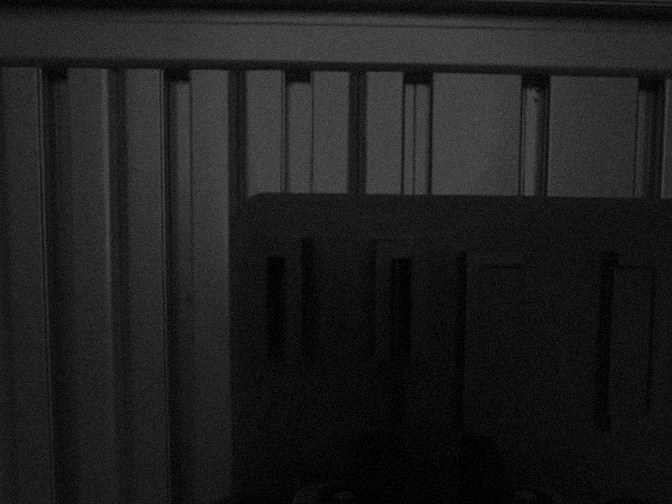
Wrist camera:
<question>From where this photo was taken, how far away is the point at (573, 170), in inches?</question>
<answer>about 7.3 inches</answer>
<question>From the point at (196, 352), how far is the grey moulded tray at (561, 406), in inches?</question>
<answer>about 4.9 inches</answer>
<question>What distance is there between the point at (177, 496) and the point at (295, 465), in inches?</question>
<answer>about 1.8 inches</answer>
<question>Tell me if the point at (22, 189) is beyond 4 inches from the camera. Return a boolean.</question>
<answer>true</answer>
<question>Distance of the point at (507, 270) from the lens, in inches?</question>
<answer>about 6.8 inches</answer>
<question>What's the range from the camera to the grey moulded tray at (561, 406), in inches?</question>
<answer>about 7.1 inches</answer>
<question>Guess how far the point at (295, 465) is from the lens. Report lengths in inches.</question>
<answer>about 7.3 inches</answer>
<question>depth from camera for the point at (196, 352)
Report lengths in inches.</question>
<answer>about 7.6 inches</answer>
